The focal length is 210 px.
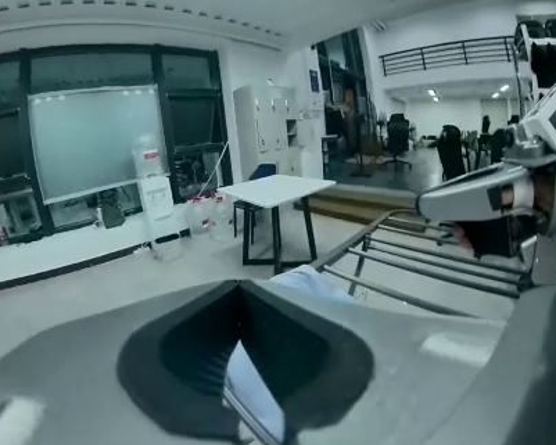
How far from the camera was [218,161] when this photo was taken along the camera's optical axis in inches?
117.05

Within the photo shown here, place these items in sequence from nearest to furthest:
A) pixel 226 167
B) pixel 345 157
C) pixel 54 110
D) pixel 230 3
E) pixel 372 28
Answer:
pixel 54 110 → pixel 230 3 → pixel 226 167 → pixel 345 157 → pixel 372 28

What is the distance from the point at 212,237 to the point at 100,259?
1311 millimetres

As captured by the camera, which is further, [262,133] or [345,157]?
[345,157]

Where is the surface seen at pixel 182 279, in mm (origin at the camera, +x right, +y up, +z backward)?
(-814, -527, -1728)

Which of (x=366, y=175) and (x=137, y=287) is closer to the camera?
(x=137, y=287)

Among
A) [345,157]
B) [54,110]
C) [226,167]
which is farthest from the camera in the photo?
[345,157]

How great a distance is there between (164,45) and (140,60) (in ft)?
1.295

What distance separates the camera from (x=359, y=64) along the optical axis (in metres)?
5.765

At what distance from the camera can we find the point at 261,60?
2.689 m

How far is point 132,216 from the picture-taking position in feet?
7.080

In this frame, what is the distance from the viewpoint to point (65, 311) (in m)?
1.142

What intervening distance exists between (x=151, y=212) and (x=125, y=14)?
2.287m

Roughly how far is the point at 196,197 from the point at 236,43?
235.1cm

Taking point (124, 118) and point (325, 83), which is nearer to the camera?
point (124, 118)

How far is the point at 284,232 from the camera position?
8.279ft

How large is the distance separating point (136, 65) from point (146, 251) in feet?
7.785

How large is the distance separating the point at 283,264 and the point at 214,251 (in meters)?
0.773

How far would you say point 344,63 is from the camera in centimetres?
502.8

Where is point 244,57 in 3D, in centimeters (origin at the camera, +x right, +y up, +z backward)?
(-40.1, 242.7, -247.3)

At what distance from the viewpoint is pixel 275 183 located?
1.675 m

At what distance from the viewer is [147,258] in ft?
6.585

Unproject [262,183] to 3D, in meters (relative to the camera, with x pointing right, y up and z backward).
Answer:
(-0.121, 0.317, -1.705)
